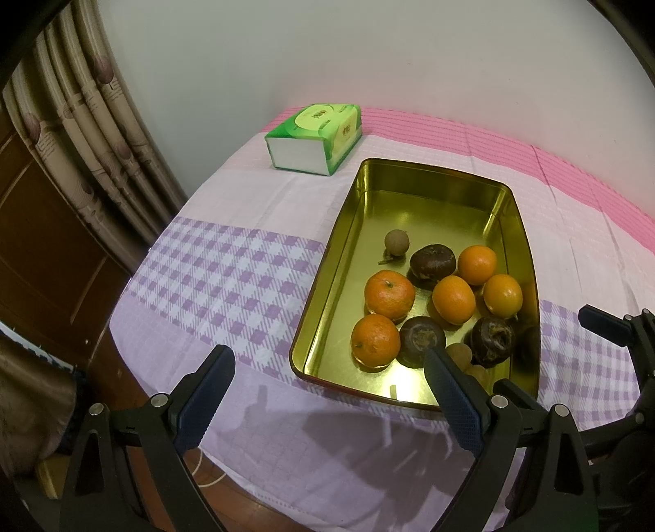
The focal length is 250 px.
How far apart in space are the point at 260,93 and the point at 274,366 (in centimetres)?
61.7

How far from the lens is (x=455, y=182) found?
9.49 inches

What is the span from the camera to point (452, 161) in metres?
0.32

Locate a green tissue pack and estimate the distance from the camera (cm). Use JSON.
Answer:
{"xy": [315, 136], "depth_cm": 27.8}

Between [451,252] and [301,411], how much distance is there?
0.592 ft

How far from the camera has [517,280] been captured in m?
0.19

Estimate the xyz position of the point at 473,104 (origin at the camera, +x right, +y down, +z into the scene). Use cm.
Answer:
(28.4, -33.9, 34.4)

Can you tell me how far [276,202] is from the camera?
0.993 ft

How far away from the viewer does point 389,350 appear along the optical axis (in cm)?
16.3

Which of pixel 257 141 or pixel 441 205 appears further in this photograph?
pixel 257 141

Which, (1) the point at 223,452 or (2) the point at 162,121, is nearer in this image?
(1) the point at 223,452

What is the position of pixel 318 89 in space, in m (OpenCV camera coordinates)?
(-0.022, -0.417, 0.445)

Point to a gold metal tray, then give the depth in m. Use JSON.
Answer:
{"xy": [409, 180], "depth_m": 0.262}

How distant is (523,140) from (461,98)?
0.16 meters

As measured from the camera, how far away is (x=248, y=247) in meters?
0.27

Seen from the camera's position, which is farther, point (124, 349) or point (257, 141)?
point (257, 141)

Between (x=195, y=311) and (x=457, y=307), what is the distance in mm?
246

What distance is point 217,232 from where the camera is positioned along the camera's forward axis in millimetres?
291

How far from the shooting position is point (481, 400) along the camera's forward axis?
0.214 ft
